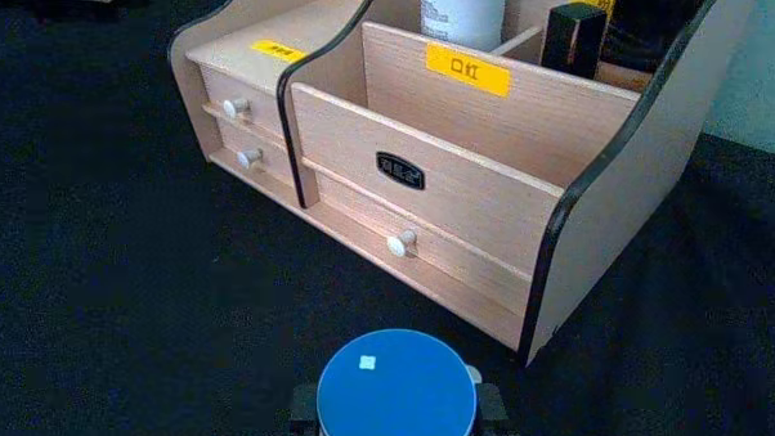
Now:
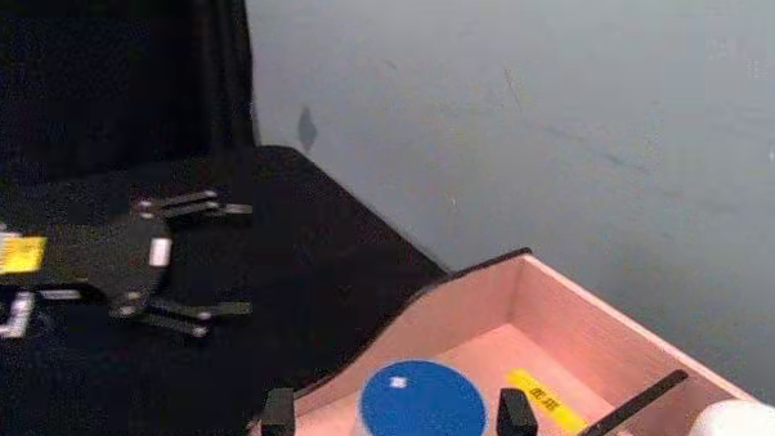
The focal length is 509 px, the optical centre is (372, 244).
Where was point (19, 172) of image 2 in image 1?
out of view
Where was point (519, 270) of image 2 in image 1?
out of view
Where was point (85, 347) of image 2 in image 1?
[12, 117]
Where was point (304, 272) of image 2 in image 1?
hidden
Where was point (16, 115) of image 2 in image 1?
out of view
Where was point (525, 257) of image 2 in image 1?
out of view
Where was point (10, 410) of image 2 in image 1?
out of view
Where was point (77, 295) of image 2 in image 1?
out of view
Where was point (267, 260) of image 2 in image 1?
[161, 41]
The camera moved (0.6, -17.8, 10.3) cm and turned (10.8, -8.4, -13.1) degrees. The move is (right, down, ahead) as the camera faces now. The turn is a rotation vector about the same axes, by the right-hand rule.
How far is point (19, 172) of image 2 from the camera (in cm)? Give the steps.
Match in image 1: out of view, so can't triangulate
Estimated depth ≈ 76.9 cm
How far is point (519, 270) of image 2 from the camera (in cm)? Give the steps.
Match in image 1: out of view, so can't triangulate
Estimated depth ≈ 31.5 cm
